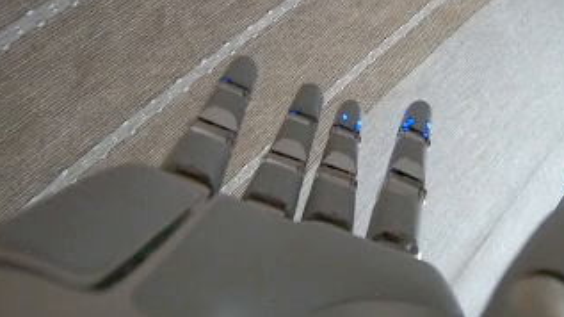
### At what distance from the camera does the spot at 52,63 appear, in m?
0.354 m.

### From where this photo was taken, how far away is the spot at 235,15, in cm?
40.6 cm.

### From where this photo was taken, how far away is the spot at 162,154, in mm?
397 mm.

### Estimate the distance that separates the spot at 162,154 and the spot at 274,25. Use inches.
6.5 in.

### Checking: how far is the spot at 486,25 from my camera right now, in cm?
54.6 cm.

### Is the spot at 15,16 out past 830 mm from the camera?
No.

